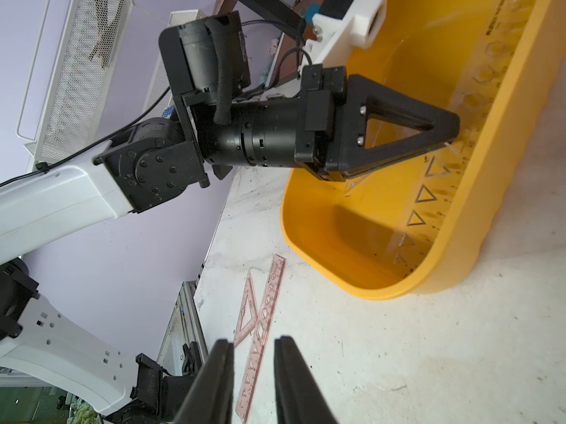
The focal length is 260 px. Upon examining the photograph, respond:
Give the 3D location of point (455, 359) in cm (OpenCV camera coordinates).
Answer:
(11.0, 9.0, 18.4)

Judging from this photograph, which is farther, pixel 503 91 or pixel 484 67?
pixel 484 67

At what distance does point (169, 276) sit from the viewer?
69.9cm

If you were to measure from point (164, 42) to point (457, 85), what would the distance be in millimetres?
242

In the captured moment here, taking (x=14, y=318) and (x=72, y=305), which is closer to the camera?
(x=14, y=318)

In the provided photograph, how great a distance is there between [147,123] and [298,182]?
0.163 metres

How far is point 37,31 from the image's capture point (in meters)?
0.421

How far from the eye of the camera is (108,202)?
8.89 inches

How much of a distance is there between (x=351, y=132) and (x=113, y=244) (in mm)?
646

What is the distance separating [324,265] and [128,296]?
67.3 centimetres

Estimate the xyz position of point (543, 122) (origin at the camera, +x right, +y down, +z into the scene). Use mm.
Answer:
(161, -53, 181)

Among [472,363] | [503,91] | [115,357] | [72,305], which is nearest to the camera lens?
[503,91]

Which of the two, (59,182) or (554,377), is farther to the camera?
(59,182)

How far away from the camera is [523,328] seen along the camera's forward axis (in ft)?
0.539

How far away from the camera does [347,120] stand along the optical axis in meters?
0.199

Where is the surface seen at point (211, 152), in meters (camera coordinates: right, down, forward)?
(-0.071, -0.055, 0.244)

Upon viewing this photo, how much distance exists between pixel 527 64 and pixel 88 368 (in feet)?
1.679

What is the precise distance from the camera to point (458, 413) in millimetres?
176

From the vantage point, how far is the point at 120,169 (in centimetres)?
21.2

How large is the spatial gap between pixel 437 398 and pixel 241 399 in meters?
0.267

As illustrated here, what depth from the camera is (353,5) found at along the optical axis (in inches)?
8.27

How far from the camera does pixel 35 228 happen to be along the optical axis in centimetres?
22.0

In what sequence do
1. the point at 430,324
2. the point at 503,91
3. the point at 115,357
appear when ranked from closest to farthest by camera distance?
the point at 503,91
the point at 430,324
the point at 115,357
